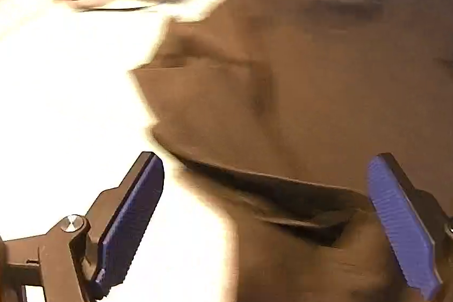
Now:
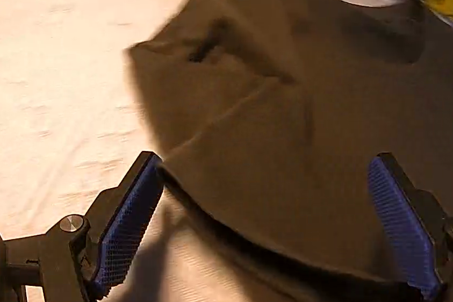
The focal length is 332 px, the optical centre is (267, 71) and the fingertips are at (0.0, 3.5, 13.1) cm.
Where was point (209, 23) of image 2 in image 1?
[178, 41]
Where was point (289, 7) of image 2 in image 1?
[249, 12]
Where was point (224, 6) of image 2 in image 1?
[184, 27]
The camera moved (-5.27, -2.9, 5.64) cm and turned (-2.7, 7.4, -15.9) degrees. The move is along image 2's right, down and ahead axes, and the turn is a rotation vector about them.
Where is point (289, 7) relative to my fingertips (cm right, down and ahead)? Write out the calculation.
Match in image 1: (249, 12)
Lens distortion: small
With the camera's turn undone = (249, 12) rotated by (2.7, -7.4, 15.9) degrees = (225, -14)
Shift in x = 225 − 289 = -64 px
Pixels from centre = 225 − 267 = -42 px
Depth = (focal length × move right − pixels from centre × move ahead) ÷ shift = (332 × (-5.27) − (-42) × 5.64) ÷ (-64) = (-1749.64 − (-236.88)) ÷ (-64) = -1512.76 ÷ (-64) = 23.6 cm
Right of the camera = (x − centre x) × depth ÷ focal length = (289 − 267) × 23.6 ÷ 332 = 1.6 cm
Down from the camera = (y − centre y) × depth ÷ focal length = (7 − 71) × 23.6 ÷ 332 = -4.5 cm
Offset = (right, down, depth) − fingertips = (1.6, -4.5, 23.6) − (0.0, 3.5, 13.1) = (1.6, -8.0, 10.5) cm
Between the fingers? no
